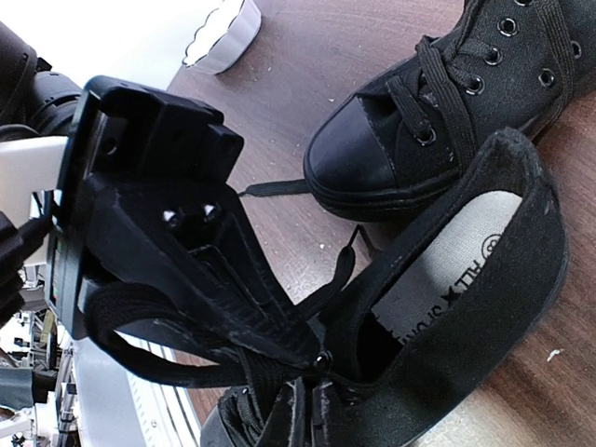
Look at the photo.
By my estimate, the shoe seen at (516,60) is 4 inches from the camera.
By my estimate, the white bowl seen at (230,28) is 13 inches from the camera.
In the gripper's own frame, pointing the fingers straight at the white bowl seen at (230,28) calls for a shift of 4 inches left and 7 inches up.
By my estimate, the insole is 5 inches from the camera.
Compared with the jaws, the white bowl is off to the left.
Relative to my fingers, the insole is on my right.
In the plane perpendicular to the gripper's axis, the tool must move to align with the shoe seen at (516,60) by 3 inches right and 4 inches up.
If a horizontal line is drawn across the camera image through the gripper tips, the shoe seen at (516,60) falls above it.
